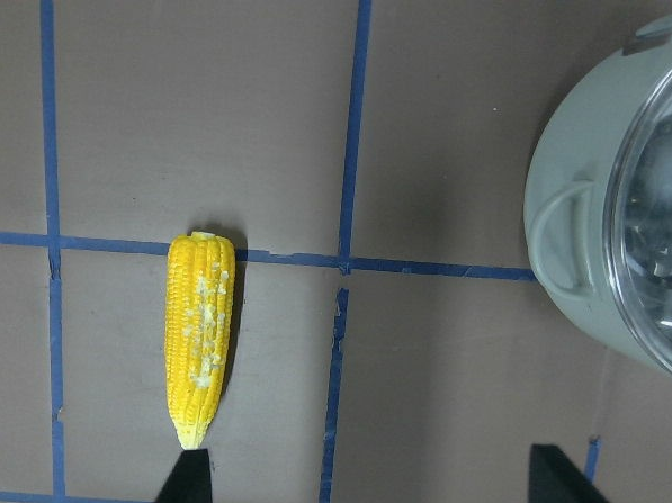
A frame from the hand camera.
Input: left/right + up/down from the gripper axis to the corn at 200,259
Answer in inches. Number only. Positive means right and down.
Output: [-4.2, -1.6]
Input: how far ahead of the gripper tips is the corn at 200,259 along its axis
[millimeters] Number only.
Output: 232
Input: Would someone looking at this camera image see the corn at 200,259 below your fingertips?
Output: no
